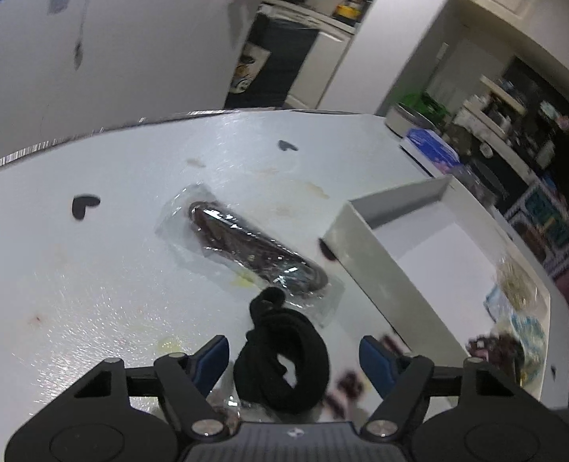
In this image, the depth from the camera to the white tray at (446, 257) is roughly 34.1 cm.
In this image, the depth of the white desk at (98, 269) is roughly 17.5 cm.
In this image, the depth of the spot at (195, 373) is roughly 9.9 cm.
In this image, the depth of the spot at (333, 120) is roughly 51.2 cm.
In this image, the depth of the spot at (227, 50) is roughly 91.5 cm.
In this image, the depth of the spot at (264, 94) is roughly 126.8 cm.
